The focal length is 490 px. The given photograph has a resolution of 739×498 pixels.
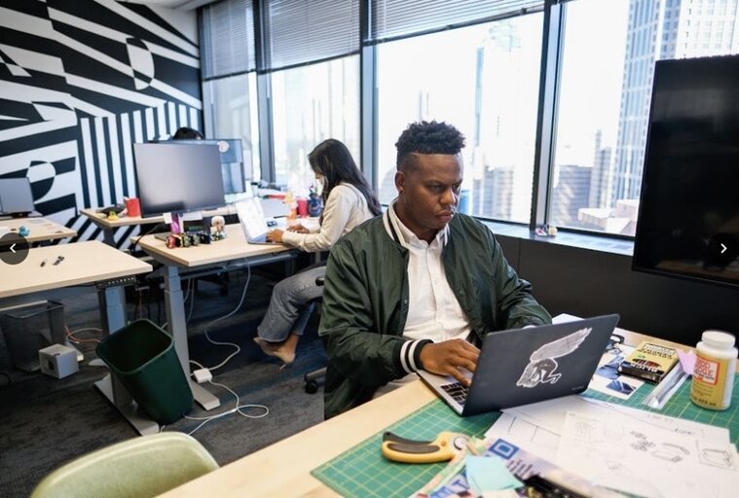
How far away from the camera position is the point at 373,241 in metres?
1.38

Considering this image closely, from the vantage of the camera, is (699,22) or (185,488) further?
(699,22)

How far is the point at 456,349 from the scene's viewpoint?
1095mm

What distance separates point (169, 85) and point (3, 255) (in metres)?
3.71

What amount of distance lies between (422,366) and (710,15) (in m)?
2.11

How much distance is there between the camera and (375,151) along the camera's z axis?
3.93 m

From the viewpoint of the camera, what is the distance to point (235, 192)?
162 inches

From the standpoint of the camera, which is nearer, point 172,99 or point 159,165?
point 159,165

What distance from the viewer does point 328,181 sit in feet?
9.25

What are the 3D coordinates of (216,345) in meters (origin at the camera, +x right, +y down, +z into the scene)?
(-1.01, 0.64, 3.27)

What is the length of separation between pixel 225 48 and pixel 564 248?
14.7 ft

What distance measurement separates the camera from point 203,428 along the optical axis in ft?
7.54

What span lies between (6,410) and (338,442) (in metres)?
2.42

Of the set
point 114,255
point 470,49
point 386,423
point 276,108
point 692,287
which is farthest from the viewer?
point 276,108

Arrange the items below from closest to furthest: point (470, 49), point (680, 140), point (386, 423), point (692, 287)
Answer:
point (386, 423) < point (680, 140) < point (692, 287) < point (470, 49)

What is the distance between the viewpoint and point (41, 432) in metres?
2.29

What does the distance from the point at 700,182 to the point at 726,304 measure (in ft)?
2.37

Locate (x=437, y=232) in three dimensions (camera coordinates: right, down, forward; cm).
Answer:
(20, -5, 143)

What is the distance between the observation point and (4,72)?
4570mm

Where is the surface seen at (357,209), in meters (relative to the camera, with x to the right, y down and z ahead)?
(-0.06, -0.22, 2.74)

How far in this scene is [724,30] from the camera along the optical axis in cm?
209

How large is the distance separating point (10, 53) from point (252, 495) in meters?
5.41

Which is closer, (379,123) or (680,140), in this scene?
(680,140)
